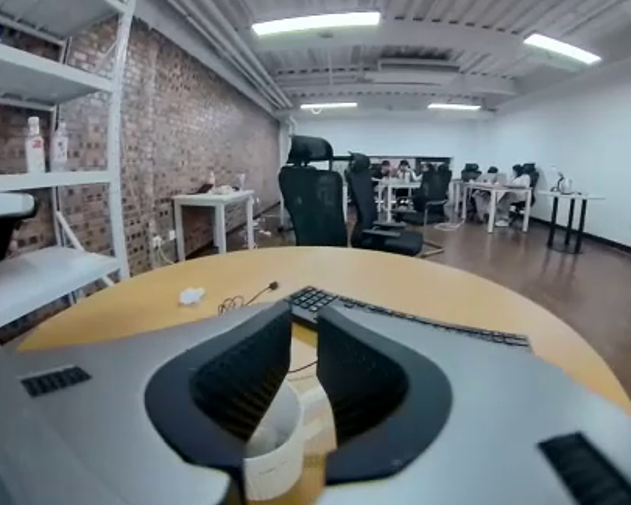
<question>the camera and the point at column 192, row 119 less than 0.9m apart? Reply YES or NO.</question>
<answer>NO</answer>
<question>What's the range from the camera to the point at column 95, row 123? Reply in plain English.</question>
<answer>Estimated at 1.08m.</answer>
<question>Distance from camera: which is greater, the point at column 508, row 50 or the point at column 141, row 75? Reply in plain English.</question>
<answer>The point at column 508, row 50 sits farther back.</answer>
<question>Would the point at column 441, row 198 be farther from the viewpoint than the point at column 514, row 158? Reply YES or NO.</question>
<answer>NO</answer>
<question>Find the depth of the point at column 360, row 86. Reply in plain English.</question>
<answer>The depth is 3.73m.</answer>
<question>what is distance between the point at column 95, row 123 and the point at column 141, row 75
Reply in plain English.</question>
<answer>That's roughly 0.63m.</answer>
